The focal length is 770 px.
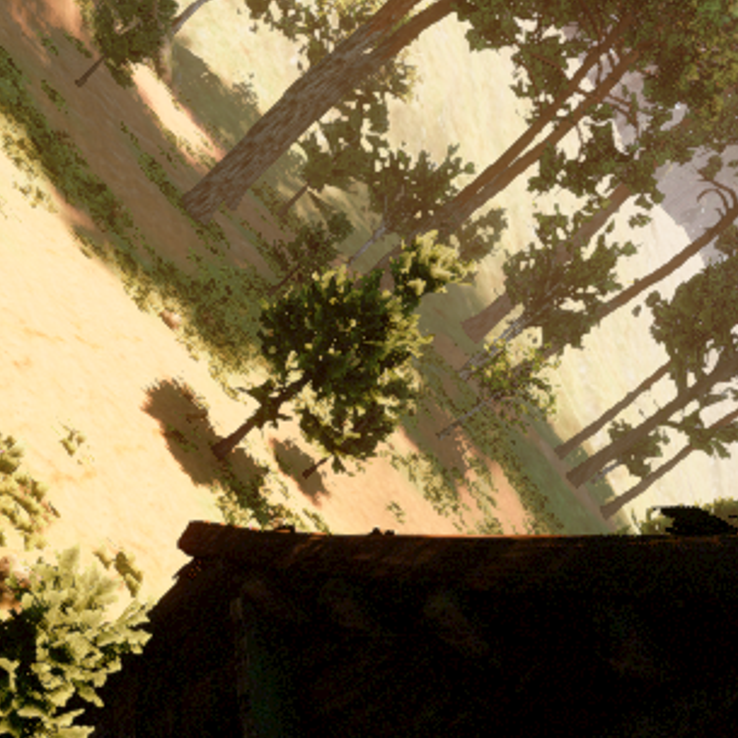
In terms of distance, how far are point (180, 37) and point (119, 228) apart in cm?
2322

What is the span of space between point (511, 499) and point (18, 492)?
28.6 metres

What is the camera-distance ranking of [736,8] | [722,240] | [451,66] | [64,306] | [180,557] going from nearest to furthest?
[180,557], [64,306], [736,8], [722,240], [451,66]

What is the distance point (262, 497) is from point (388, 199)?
22.2 meters

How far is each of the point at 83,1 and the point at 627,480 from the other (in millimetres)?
47444

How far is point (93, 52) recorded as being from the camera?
87.4 ft

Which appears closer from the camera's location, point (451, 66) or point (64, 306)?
point (64, 306)

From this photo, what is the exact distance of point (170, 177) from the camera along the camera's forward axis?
2673cm

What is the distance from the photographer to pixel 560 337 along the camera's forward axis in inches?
1456

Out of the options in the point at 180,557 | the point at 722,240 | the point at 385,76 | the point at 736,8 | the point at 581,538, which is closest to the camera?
the point at 581,538

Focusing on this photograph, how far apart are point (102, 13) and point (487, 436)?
73.6ft

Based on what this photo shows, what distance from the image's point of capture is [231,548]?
19.1ft

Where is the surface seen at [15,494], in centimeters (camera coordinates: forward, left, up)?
(878, 408, -150)

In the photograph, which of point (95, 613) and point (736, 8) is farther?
point (736, 8)

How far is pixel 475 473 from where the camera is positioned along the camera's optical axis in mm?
33106

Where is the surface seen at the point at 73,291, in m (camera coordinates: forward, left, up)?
(15.84, 5.85, 1.37)

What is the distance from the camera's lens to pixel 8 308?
1190cm

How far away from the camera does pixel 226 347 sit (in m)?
22.2

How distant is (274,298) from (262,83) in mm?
22329

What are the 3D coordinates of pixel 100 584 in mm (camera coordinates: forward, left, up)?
(4443, 1604, -1302)

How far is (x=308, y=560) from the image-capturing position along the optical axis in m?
5.04

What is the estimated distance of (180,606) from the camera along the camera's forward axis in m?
5.72

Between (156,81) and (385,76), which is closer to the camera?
(156,81)
